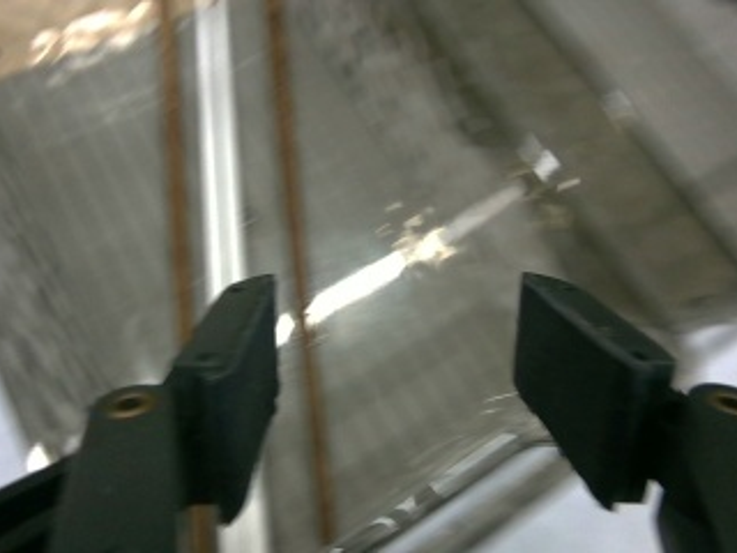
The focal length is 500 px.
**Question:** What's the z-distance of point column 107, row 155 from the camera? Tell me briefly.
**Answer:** About 21.1 cm.

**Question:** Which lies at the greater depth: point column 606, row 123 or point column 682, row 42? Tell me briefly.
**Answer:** Point column 682, row 42, I'd say.

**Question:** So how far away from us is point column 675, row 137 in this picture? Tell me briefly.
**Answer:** That's 25.4 cm.

